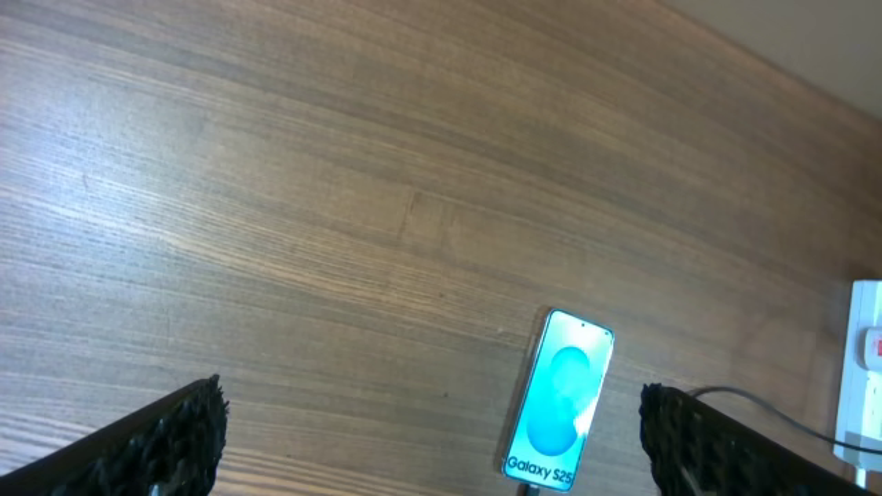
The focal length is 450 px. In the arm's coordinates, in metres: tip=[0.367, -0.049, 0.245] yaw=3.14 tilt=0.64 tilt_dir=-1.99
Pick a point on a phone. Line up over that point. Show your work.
Phone: pixel (573, 349)
Where the gripper would land: (340, 332)
Gap right in the picture ≈ 0.200 m
Gap up in the picture ≈ -0.017 m
Picture right, in the arm's axes = (cos(yaw), sin(yaw)) = (cos(3.14), sin(3.14)) = (-1.000, 0.002)
Picture up, in the arm's axes = (-sin(yaw), cos(yaw)) = (-0.002, -1.000)
Move = gap right · picture right + gap up · picture up = 0.200 · (-1.000, 0.002) + (-0.017) · (-0.002, -1.000) = (-0.200, 0.017) m
New position = tip + move = (0.367, -0.049) + (-0.200, 0.017) = (0.167, -0.032) m
Length of the move = √((-0.200)² + 0.017²) = 0.201 m
Lined up before moving (within 0.02 m)? 0.201 ≥ 0.02, so no
